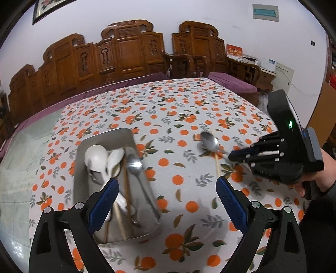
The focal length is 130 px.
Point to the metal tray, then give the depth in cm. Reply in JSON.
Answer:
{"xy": [82, 151], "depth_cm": 22.9}

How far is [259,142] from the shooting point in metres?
0.197

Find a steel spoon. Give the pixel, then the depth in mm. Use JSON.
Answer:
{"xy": [135, 165], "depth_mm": 251}

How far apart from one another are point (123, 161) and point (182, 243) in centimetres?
19.5

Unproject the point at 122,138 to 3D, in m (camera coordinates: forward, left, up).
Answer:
(0.267, 0.099, 0.010)

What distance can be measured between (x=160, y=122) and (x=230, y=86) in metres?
0.853

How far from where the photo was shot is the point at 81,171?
0.204 metres

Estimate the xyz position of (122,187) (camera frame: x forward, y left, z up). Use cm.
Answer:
(21.5, 8.2, -8.1)

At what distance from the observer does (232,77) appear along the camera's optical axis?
3.851 ft

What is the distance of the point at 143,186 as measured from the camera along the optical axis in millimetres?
219

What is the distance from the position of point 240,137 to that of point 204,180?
0.177 meters

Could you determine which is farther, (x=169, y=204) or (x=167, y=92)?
(x=167, y=92)

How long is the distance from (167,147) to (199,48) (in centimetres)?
143.4

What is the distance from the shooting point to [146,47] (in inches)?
39.74

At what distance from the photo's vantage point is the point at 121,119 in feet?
1.239

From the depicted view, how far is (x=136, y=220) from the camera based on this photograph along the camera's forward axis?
0.174m

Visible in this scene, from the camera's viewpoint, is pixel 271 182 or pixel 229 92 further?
pixel 229 92

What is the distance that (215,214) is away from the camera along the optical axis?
0.178 meters

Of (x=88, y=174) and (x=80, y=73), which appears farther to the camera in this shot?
(x=80, y=73)
